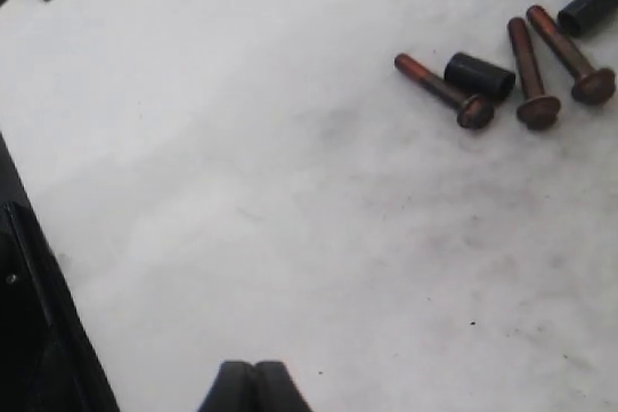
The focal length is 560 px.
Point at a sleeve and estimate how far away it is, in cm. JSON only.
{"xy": [479, 74], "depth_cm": 30.4}
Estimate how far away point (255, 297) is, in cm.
32.6
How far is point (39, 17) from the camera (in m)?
0.554
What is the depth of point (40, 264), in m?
0.410
